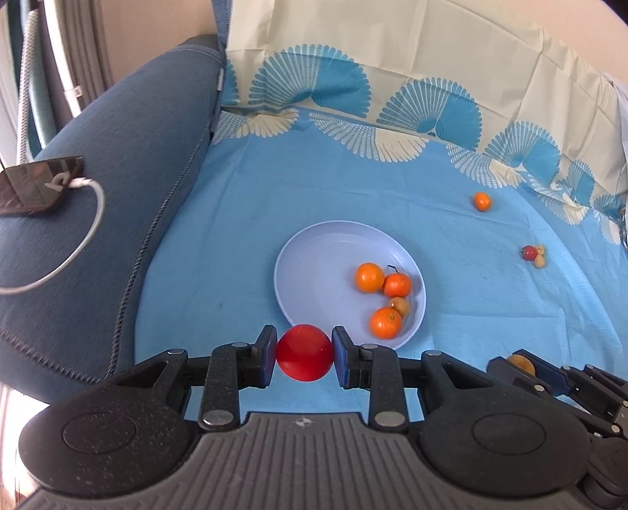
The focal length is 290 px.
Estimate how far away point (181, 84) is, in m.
0.40
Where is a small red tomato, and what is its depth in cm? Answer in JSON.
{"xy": [304, 353], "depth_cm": 13.2}
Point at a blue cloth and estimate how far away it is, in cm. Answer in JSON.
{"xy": [208, 294], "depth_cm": 33.8}
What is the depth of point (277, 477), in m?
0.04
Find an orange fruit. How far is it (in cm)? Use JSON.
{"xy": [369, 275], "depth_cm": 35.3}
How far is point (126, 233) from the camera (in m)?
0.28
